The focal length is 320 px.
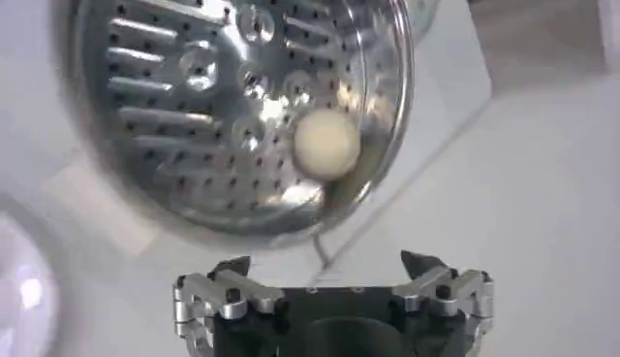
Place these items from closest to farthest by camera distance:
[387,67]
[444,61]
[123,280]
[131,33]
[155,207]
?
[155,207], [131,33], [387,67], [123,280], [444,61]

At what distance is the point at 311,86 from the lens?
0.350 metres

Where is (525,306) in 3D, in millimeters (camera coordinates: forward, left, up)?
(352, -240, -138)

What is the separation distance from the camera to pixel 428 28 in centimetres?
62.0

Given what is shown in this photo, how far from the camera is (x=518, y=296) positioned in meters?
0.364

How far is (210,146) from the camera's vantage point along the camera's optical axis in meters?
0.307

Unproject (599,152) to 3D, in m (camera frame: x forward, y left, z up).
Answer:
(0.472, -0.434, 0.046)

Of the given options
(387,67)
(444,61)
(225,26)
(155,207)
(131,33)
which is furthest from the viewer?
(444,61)

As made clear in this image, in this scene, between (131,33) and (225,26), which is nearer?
(131,33)

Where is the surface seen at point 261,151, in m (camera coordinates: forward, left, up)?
(0.334, 0.054, 0.033)

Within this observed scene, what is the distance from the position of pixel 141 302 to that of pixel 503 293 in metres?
0.465

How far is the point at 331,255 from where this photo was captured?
0.573 meters

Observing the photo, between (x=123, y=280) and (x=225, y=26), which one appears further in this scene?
(x=123, y=280)

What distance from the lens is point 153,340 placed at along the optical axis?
0.438 meters

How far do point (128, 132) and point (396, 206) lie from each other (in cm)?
47.7

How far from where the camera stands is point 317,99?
1.166ft

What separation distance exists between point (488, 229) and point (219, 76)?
0.420 meters

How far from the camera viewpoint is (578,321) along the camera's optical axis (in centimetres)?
31.6

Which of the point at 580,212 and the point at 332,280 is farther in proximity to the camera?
the point at 332,280

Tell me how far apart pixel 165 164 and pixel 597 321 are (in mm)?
445

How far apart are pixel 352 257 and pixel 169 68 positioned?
414mm

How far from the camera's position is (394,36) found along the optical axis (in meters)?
0.317

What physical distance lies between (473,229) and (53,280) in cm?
56.5
